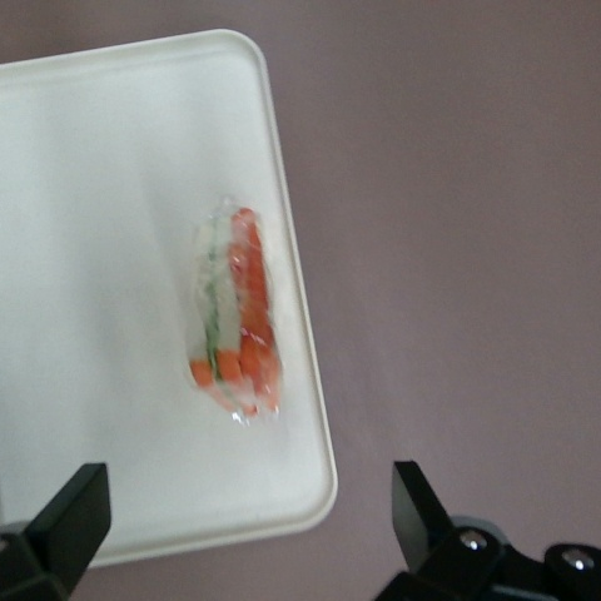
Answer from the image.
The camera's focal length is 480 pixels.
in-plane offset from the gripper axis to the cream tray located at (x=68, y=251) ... left: 0.157 m, up: 0.064 m
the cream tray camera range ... 0.365 m
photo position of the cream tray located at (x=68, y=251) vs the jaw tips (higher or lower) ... higher
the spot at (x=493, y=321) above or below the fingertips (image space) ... above
